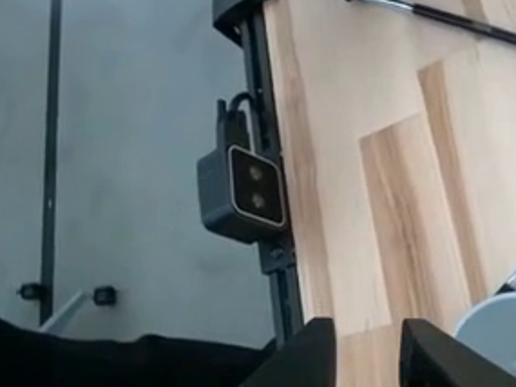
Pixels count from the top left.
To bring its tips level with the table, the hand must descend 18 cm.
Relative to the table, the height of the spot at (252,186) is 4 cm.
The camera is 28 cm above the table.
